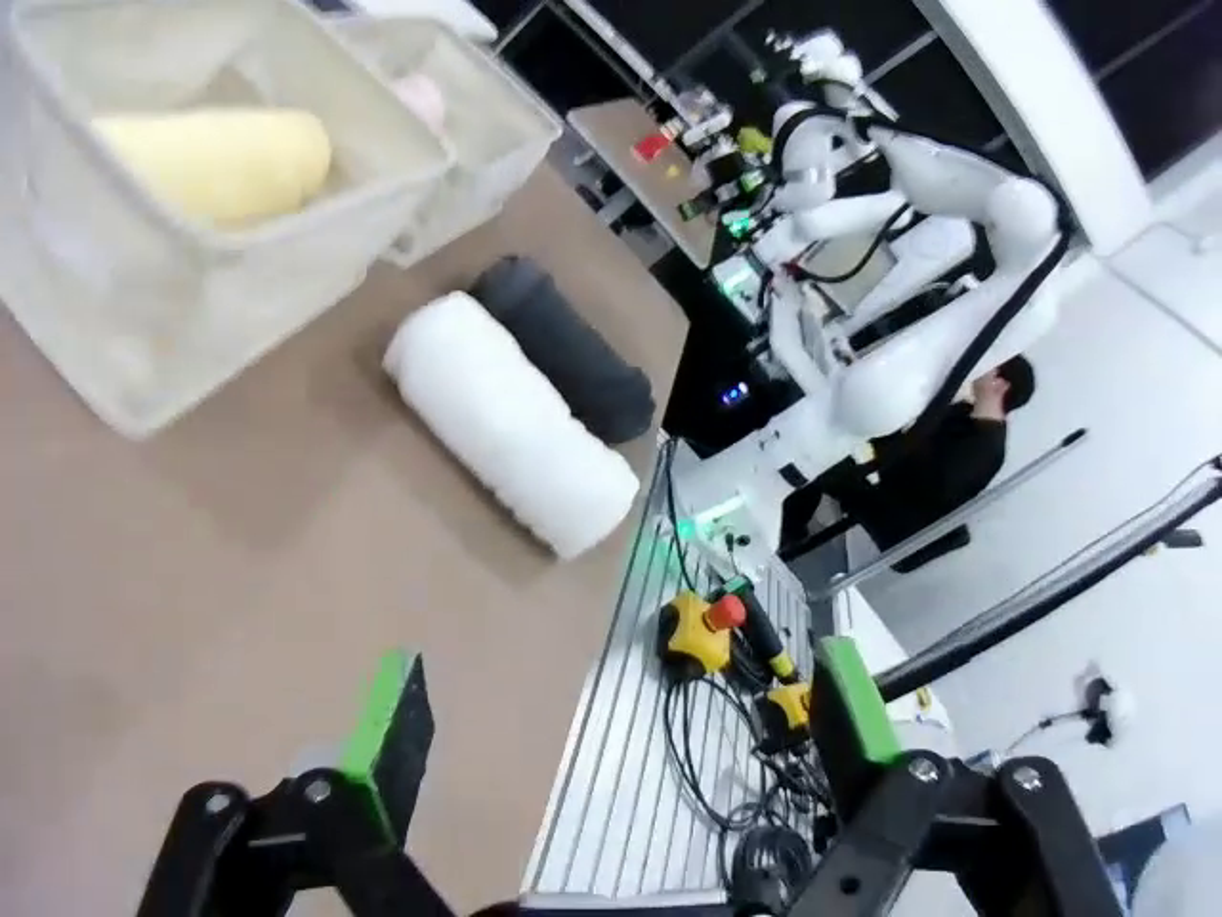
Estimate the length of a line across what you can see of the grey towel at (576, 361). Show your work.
True size ~ 20.5 cm
Endpoints: (488, 270), (644, 430)
Size in pixels = sqrt((644 - 488)**2 + (430 - 270)**2) = 223 px
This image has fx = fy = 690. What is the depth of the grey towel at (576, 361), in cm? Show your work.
Depth = focal length * true size / size in pixels = 690 * 20.5 / 223 = 63.4 cm
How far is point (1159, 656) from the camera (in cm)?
173.9
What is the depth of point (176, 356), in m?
0.288
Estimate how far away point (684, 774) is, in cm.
71.5
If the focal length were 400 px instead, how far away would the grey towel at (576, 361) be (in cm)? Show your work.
Depth = focal length * true size / size in pixels = 400 * 20.5 / 223 = 36.8 cm
